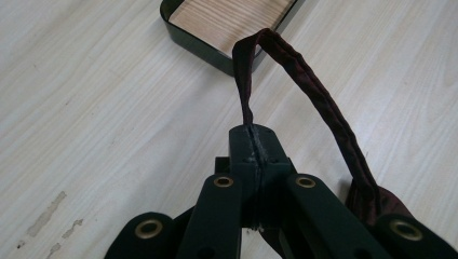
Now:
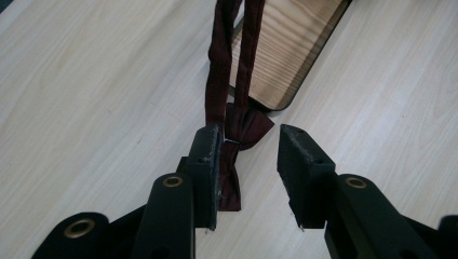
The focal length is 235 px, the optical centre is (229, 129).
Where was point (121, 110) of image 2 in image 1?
[50, 65]
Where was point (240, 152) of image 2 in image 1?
moved
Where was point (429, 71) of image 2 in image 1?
[436, 32]
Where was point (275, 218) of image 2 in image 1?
hidden
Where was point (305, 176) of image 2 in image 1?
on the gripper
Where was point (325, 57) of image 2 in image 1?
[309, 13]
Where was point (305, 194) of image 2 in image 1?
on the gripper
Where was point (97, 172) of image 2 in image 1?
[7, 139]
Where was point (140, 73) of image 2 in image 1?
[81, 24]
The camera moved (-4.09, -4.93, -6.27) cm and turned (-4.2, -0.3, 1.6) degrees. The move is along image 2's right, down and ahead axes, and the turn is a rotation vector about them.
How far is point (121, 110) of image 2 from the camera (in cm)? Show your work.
In image 1: (50, 65)
Lens distortion: small
Corrected for the turn = (50, 65) rotated by (4.2, 0.3, -1.6) degrees = (46, 52)
Shift in x = 46 - 121 = -75 px
Pixels from centre = 46 - 229 = -183 px
Depth = (focal length * move right - pixels from centre * move ahead) / shift = (235 * (-4.09) - (-183) * (-6.27)) / (-75) = (-961.15 - 1147.41) / (-75) = -2108.56 / (-75) = 28.1 cm
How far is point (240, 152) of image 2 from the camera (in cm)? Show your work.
In image 1: it moved, so can't triangulate
Estimated depth: about 26.9 cm
